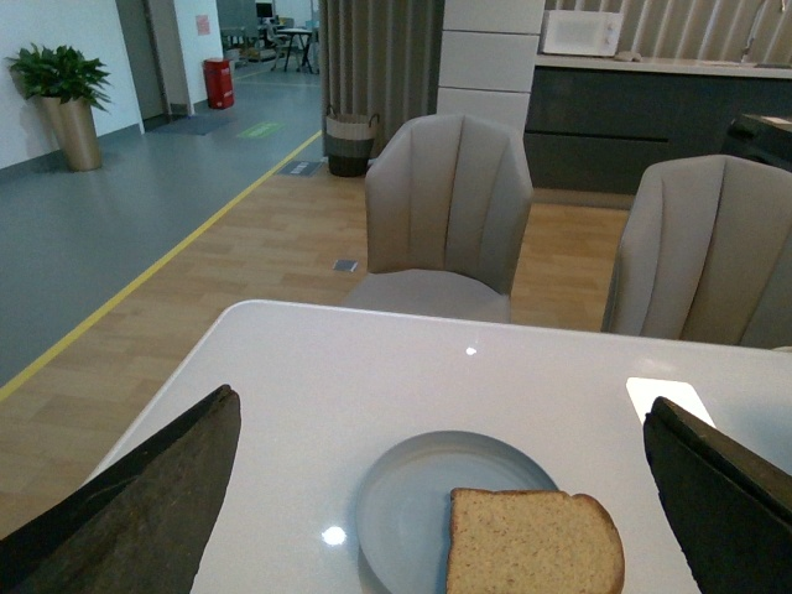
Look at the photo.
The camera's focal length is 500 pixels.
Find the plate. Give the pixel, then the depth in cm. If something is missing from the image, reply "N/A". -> (407, 501), 47.8 centimeters
